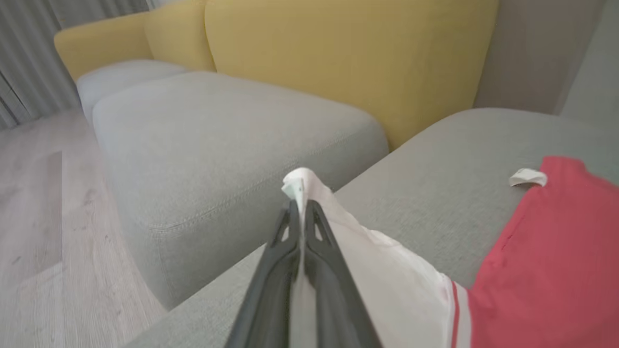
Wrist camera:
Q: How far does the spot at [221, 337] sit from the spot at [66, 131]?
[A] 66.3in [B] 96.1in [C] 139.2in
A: B
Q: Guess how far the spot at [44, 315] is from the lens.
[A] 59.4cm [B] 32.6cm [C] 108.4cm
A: A
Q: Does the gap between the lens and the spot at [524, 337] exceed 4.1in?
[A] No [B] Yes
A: B
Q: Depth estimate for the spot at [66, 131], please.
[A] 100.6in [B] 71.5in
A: B
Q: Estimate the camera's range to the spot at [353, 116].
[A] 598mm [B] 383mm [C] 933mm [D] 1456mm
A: A
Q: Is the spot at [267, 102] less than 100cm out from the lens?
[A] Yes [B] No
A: A
